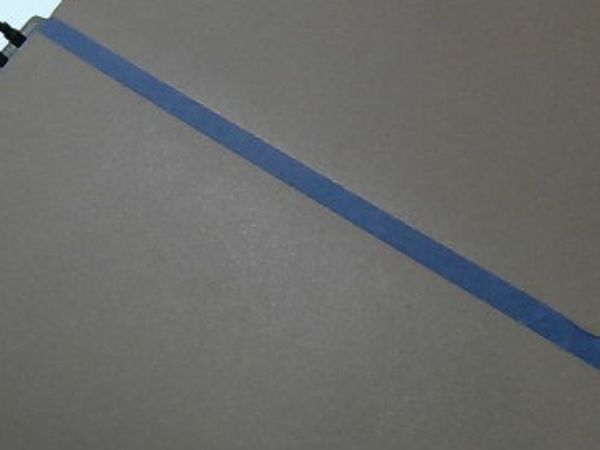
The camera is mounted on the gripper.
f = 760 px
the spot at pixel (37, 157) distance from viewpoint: 32.6 cm.
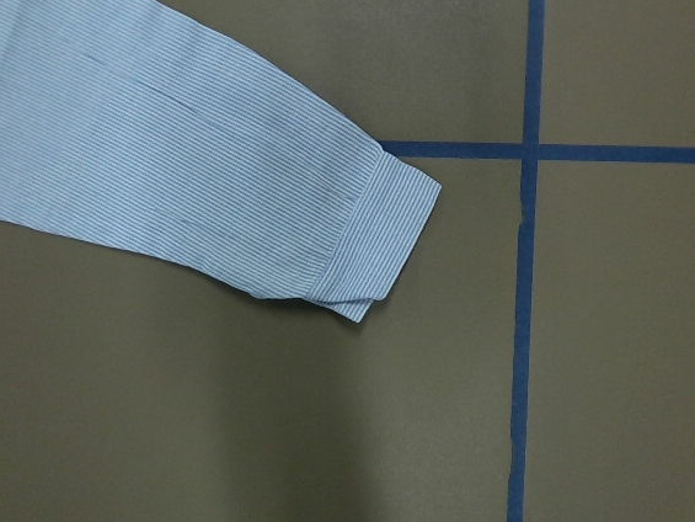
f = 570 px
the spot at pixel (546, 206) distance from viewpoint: 35.2 cm.
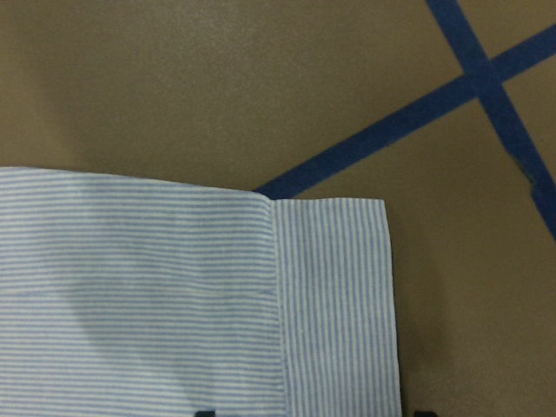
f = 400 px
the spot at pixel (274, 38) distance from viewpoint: 15.8 cm.
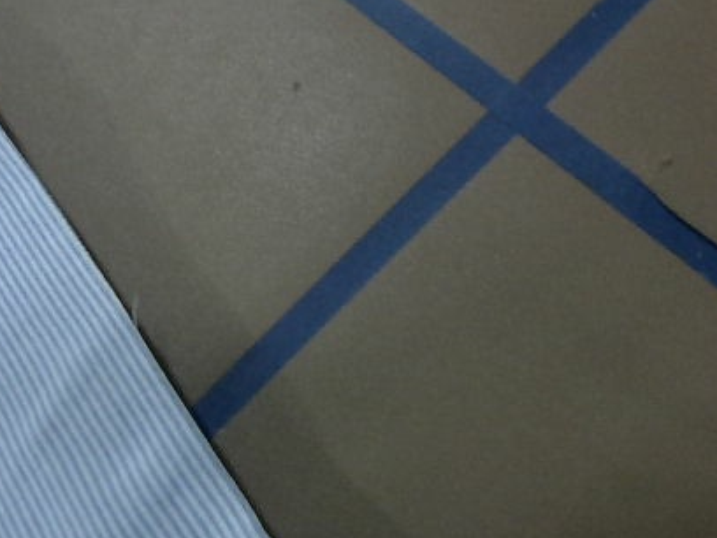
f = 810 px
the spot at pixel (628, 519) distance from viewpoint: 18.6 cm.
